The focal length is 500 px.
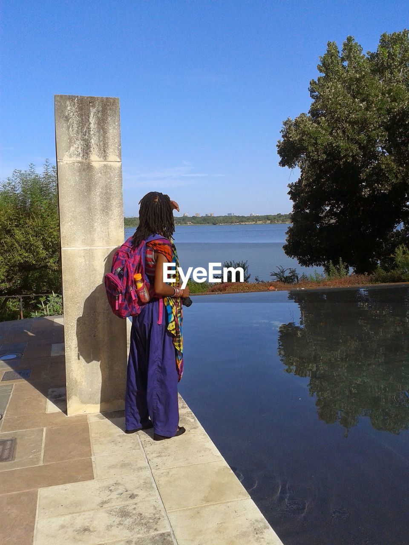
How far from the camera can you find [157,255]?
373 centimetres

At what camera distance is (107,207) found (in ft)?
13.7

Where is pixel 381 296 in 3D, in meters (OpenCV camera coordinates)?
(3.58, 0.48, 10.12)

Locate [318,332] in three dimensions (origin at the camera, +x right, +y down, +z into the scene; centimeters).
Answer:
(160, 85, 706)

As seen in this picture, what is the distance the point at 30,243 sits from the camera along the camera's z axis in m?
13.6

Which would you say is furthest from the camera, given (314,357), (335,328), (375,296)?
(375,296)

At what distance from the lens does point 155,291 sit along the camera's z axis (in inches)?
146

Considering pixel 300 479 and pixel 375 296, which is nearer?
pixel 300 479

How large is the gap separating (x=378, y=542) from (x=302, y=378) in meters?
2.67

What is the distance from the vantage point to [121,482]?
3.11 m

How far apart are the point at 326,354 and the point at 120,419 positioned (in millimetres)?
2774

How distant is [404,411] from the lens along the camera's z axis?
419 cm

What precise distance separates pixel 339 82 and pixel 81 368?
17663mm

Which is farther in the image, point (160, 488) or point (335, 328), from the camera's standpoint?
point (335, 328)

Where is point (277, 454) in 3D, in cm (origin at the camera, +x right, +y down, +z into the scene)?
(51, 127, 349)

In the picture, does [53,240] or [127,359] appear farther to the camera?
[53,240]

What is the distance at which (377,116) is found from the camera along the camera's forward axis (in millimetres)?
17344

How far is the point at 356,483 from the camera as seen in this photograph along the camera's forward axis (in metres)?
3.07

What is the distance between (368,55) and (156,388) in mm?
21829

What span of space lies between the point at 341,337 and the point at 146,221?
391 centimetres

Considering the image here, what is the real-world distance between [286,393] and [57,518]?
2541 millimetres

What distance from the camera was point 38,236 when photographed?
1377cm

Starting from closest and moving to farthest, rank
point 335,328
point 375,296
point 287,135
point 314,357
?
point 314,357 < point 335,328 < point 375,296 < point 287,135
